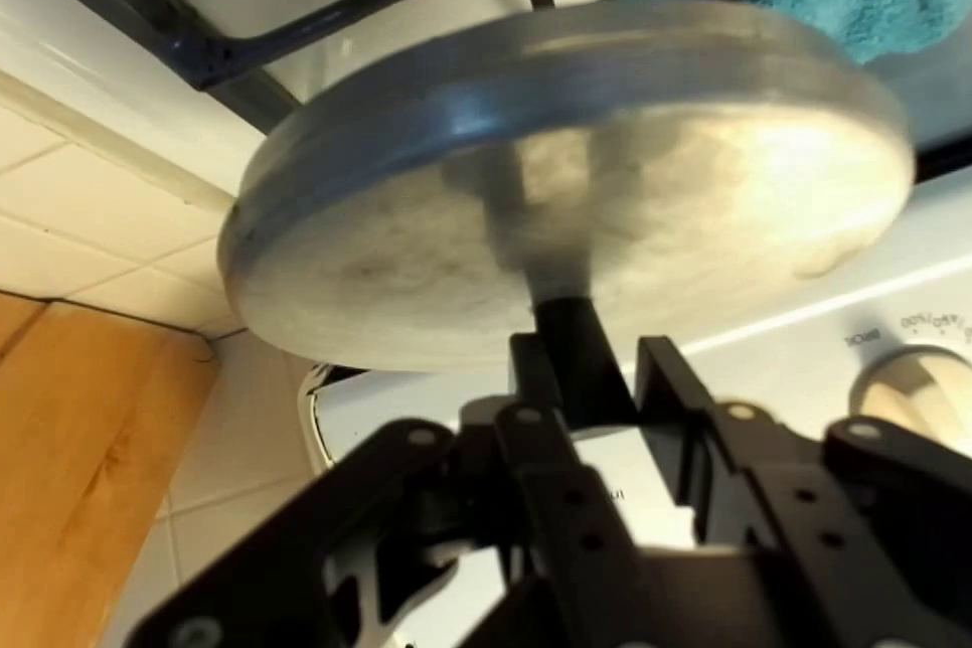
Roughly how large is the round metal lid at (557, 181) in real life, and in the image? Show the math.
Real span ≈ 12.7 cm
Opposite edges: (224, 228), (905, 134)
Apparent span = √((905 − 224)² + (228 − 134)²) = 687 px
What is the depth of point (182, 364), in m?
0.491
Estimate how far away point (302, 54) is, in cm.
30.2
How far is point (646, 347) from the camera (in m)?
0.159
